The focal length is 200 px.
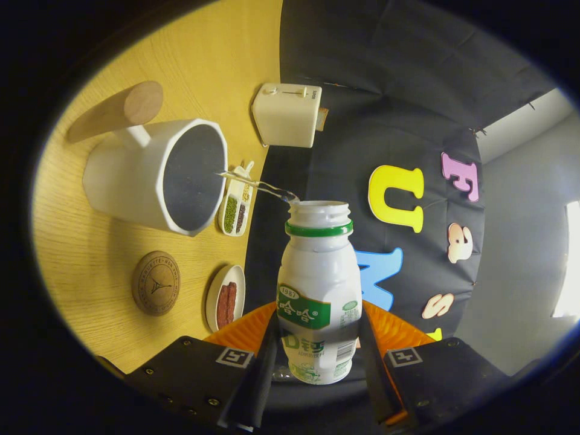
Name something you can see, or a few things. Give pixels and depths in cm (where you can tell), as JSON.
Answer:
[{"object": "white cup", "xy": [155, 175]}, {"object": "tipped bottle", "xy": [318, 289], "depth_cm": 9.2}]

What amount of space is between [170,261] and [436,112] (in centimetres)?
153.9

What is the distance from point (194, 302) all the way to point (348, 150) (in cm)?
85.9

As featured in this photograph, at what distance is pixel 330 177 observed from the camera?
2.607 ft

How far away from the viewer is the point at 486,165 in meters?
0.831

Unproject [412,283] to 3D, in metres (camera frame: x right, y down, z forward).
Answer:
(0.536, 0.341, 0.716)

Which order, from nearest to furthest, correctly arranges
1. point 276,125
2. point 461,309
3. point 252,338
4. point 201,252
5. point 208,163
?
point 252,338, point 208,163, point 201,252, point 276,125, point 461,309

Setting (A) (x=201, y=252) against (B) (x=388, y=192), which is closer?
(A) (x=201, y=252)

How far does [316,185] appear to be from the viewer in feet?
2.585

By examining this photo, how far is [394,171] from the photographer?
803mm

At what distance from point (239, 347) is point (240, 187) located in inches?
16.01

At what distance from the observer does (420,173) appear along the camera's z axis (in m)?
0.804

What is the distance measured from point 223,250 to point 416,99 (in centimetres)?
136.4

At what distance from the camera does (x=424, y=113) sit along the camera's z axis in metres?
0.882

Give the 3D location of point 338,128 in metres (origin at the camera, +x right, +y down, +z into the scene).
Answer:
(0.216, -0.496, 0.845)

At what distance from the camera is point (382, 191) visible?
785mm

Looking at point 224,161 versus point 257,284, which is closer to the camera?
point 224,161

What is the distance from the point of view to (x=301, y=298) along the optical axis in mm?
94
